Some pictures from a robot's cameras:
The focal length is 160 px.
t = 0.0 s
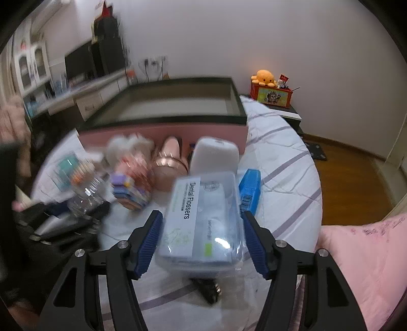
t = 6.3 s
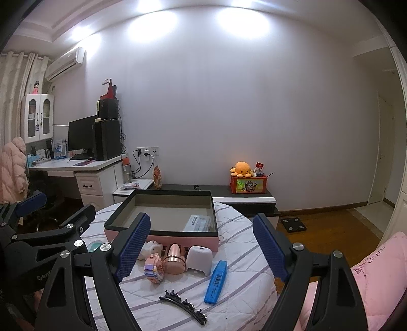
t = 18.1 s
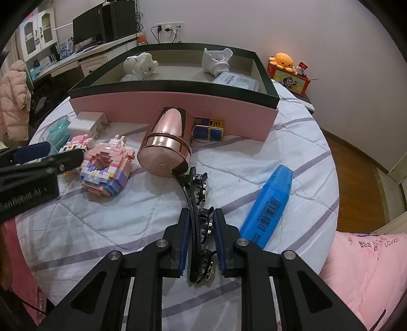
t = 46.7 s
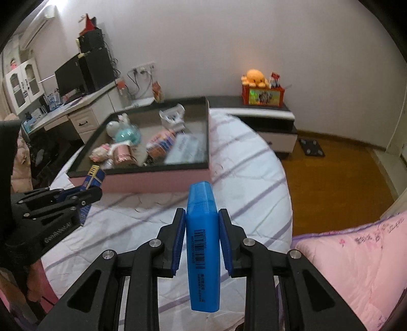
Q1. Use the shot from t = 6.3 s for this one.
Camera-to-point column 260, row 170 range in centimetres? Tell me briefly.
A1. Somewhere near 150.1 centimeters.

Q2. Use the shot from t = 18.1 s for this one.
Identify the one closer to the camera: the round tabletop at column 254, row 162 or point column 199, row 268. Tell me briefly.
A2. Point column 199, row 268, it seems.

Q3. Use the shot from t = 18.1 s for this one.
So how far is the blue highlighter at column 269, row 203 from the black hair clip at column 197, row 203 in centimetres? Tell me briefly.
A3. That's roughly 5.8 centimeters.

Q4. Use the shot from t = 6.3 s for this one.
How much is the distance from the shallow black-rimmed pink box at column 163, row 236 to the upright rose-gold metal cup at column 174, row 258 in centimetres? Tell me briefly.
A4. 6.9 centimeters

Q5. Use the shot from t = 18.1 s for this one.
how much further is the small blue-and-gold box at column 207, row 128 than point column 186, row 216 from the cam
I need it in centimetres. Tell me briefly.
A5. My estimate is 5.6 centimeters.

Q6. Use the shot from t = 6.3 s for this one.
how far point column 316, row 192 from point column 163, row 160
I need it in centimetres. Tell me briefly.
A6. About 188.4 centimeters apart.

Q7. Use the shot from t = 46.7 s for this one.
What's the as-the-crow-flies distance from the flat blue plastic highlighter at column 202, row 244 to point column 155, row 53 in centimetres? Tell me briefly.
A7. My estimate is 146.6 centimeters.

